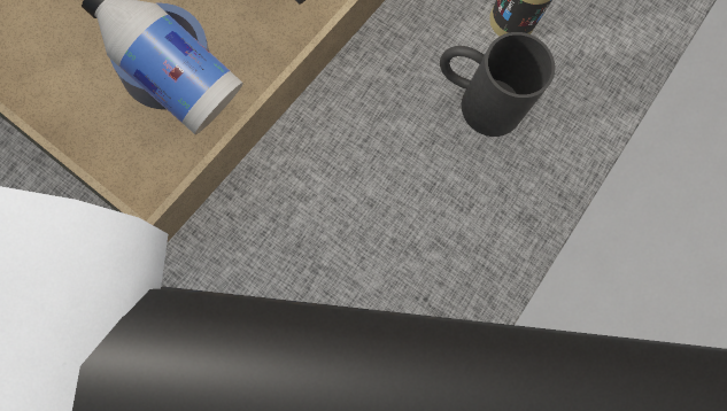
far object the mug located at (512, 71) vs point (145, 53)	the mug located at (512, 71)
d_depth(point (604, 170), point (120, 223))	21.0 inches
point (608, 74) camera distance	31.6 inches
